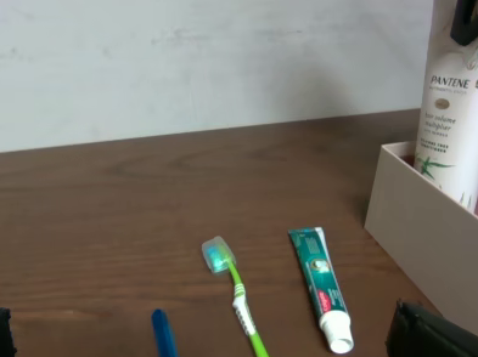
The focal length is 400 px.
After mirroring the image top-to-bottom, which would appear higher, the small toothpaste tube at (309, 244) or the white Pantene tube at (466, 69)?
(A) the small toothpaste tube (B) the white Pantene tube
Answer:
(A) the small toothpaste tube
If this photo were flipped top-to-bottom, which side of the small toothpaste tube at (309, 244) would the white Pantene tube at (466, 69) be on: right or left?
(A) left (B) right
Answer:
(B) right
If you swept your eyes up from the bottom edge of the picture, which of the small toothpaste tube at (309, 244) or the white Pantene tube at (466, 69) would you come to first?
(A) the white Pantene tube (B) the small toothpaste tube
Answer:
(B) the small toothpaste tube
If the white Pantene tube at (466, 69) were pushed directly toward the centre of the photo, which way would it move in the image, left or right?
(A) left (B) right
Answer:
(A) left
